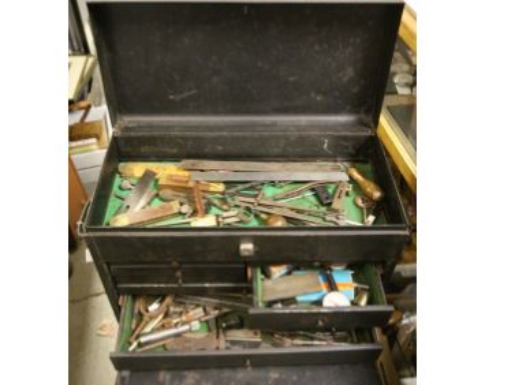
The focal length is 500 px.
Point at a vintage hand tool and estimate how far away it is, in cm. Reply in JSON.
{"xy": [257, 165], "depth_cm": 89.0}
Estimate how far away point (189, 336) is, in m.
0.85
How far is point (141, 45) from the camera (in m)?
0.82
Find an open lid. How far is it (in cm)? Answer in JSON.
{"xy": [245, 58], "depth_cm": 83.7}
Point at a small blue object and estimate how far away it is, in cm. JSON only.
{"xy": [325, 288], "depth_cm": 80.4}
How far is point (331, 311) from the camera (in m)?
0.74
